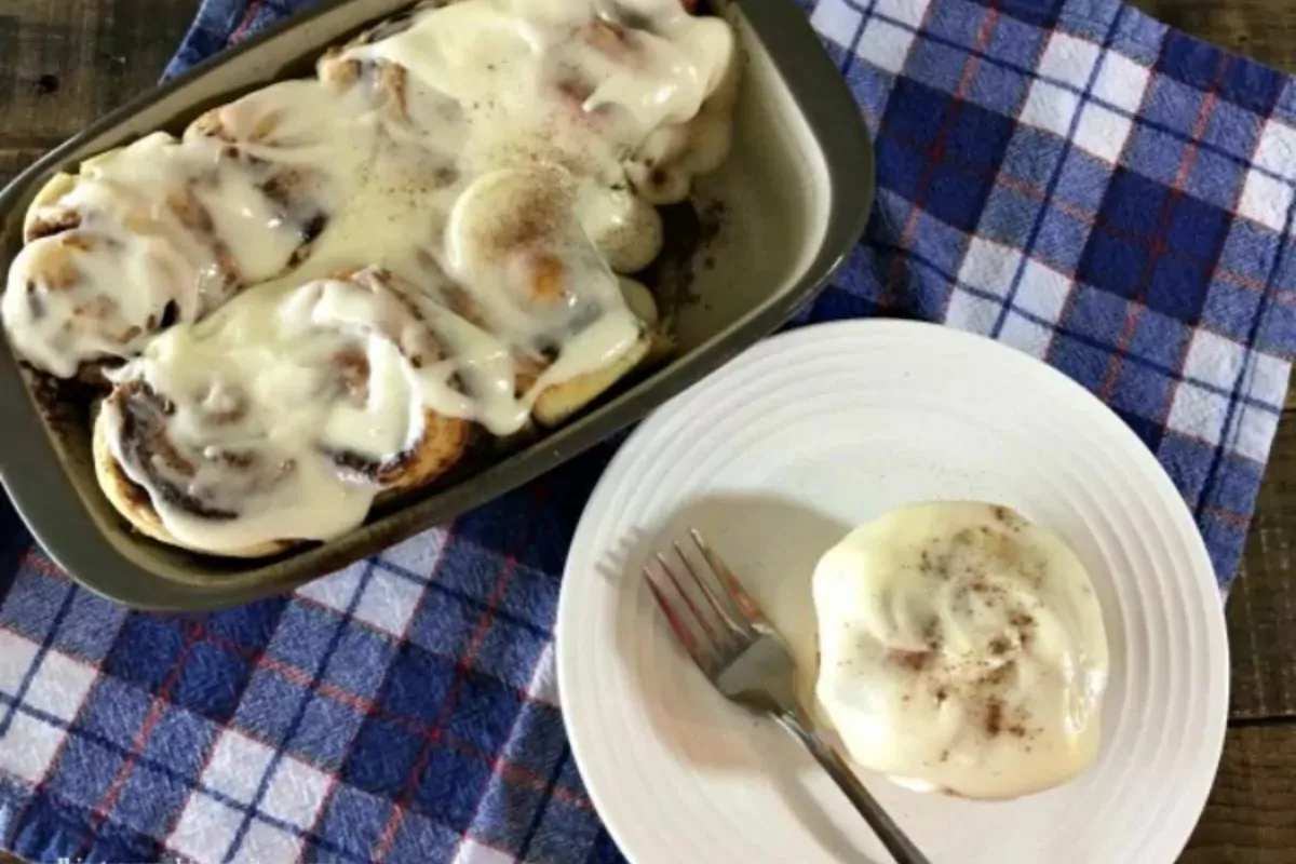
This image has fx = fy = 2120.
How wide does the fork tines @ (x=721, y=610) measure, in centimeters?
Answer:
2.4 cm
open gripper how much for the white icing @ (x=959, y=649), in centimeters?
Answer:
8.7 cm
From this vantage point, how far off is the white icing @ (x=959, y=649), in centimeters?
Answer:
61.4 cm
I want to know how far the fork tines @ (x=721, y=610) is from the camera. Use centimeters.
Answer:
64.1 cm
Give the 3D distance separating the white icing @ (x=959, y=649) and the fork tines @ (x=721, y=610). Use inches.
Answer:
2.9 in
